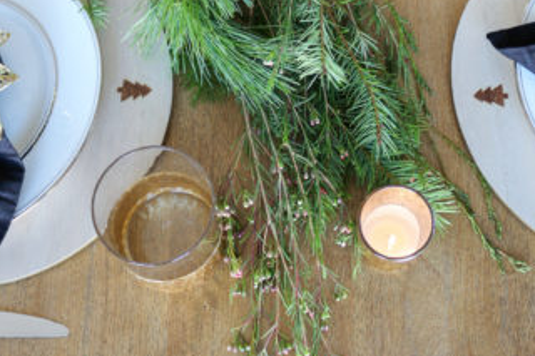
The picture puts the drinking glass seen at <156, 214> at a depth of 72.3 cm.
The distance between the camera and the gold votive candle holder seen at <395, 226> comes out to 72.6 cm.
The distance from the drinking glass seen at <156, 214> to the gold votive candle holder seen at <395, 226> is 17.3 cm.
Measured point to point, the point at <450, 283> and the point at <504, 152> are 10.7 cm apart.
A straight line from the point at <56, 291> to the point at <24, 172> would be 8.8 cm long.
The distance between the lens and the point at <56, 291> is 71.8 cm.
